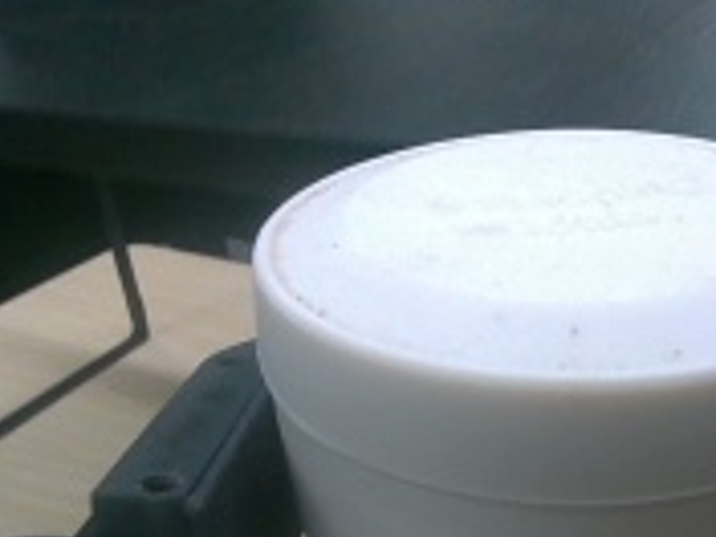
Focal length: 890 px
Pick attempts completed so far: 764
How far off is the surface at (91, 323) from whoever took this picture?

The depth is 61.1 centimetres.

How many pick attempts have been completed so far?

764 pick attempts

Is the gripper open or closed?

It can't be told for sure, because the photo doesn't clearly show both sides of a gripper.

From where the camera stands, is the surface at (595, 172) or the surface at (339, 355) closer?

That's the surface at (339, 355).

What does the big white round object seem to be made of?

Plastic, by the look of it

Please report the distance between the lens and the jar at (579, 437).

The jar at (579, 437) sits about 5.6 centimetres away.

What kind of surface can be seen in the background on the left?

There is a light, wood-look surface, like a tabletop.

How far is the jar at (579, 437) from the surface at (91, 323)?

58.6 centimetres or so.

